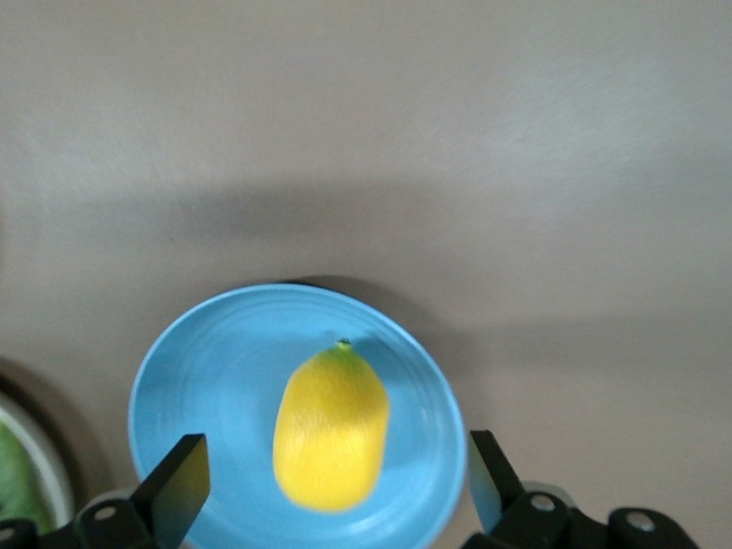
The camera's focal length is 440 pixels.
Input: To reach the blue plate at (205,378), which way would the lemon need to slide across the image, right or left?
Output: left
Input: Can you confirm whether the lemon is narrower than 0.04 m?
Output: no
